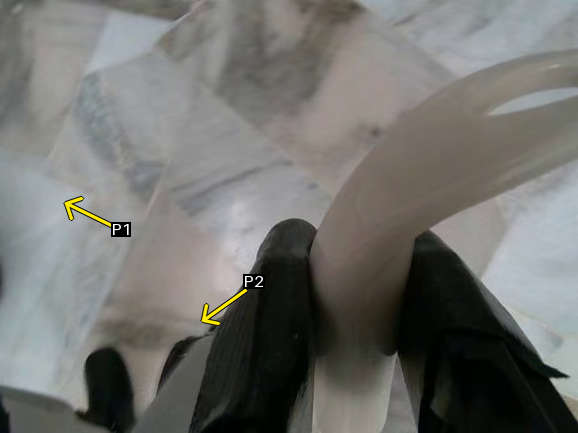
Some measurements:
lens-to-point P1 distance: 680mm
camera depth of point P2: 646mm
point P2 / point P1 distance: 339mm
